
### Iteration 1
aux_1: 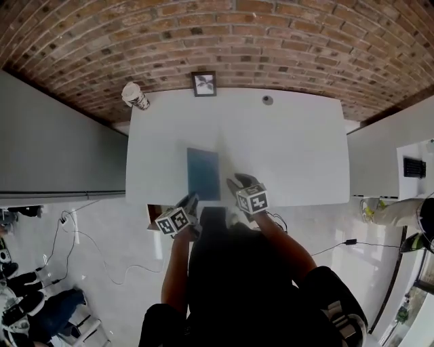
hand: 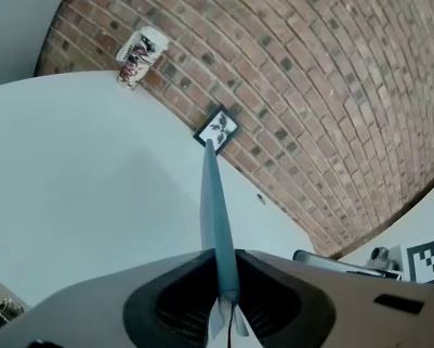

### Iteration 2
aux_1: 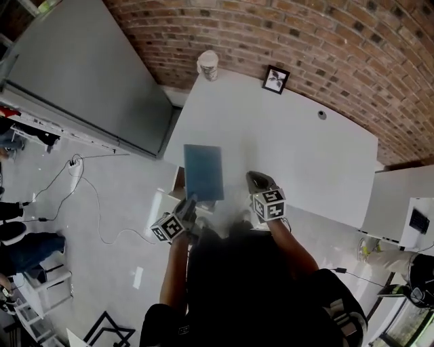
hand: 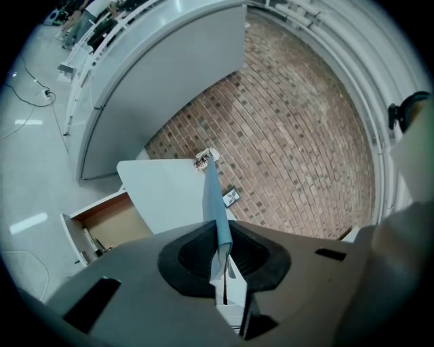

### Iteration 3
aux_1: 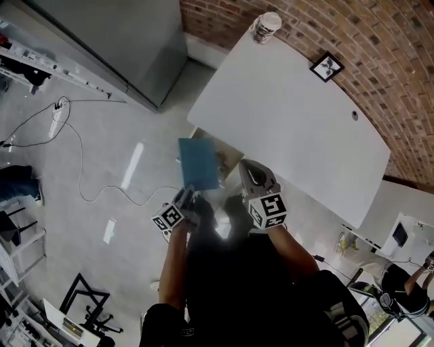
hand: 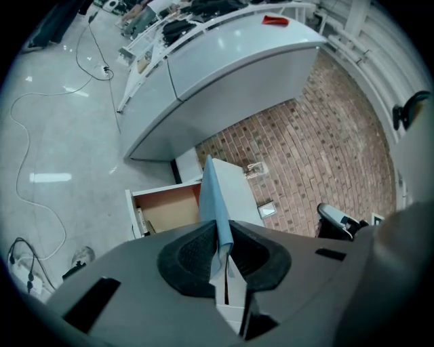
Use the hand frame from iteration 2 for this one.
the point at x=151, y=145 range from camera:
84.5 centimetres
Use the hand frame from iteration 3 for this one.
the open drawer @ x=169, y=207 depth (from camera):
40.4 centimetres
